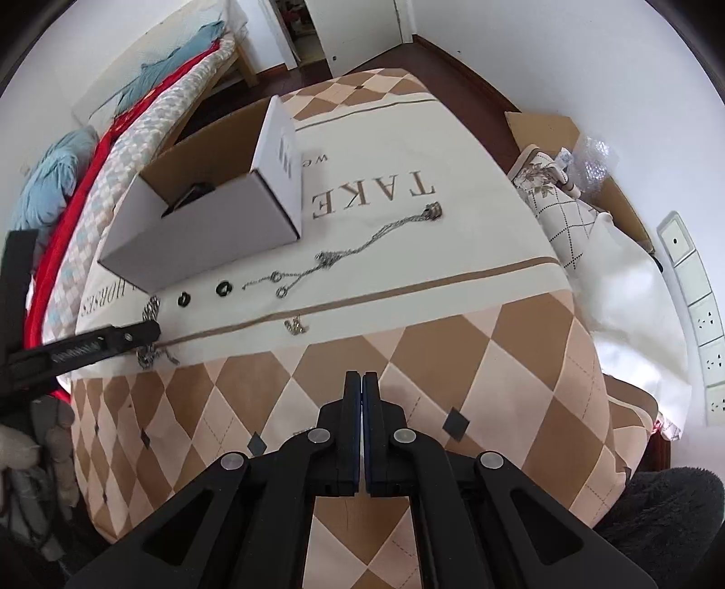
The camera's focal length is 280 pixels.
[request] Along the viewing direction, how far away is the surface at <394, 414>?
Options: 96 mm | 54 mm | 31 mm | 18 mm
[reply] 96 mm
[request] At what distance from the camera does the surface at <582, 212> appear?
Options: 420 mm | 721 mm
[reply] 420 mm
[request] How much farther from the viewer is the surface at <567, 132> than the surface at <213, 451>?
Options: 452 mm | 670 mm | 994 mm | 305 mm
[reply] 305 mm
[request] Checking: how far is the surface at <531, 451> from my camera right now?
Options: 61 mm | 120 mm
[reply] 120 mm
[request] What's the range from the camera to the surface at <394, 222>?
Options: 35 mm | 191 mm | 109 mm | 62 mm
[reply] 191 mm
[request] The surface at <592, 306>: more than 200 mm from the lens or not?
Options: No | Yes
[reply] Yes
[request] need distance the surface at <213, 451> to the surface at <394, 222>
Options: 923 mm | 207 mm | 341 mm | 561 mm
[reply] 207 mm
